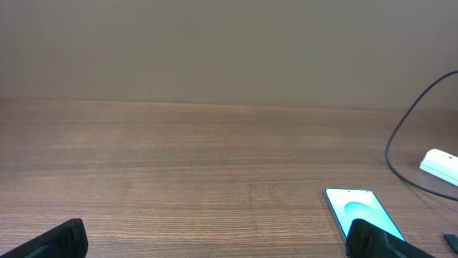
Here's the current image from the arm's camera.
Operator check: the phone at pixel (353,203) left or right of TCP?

Right

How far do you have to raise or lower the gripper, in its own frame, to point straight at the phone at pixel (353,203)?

Down 16.3 cm

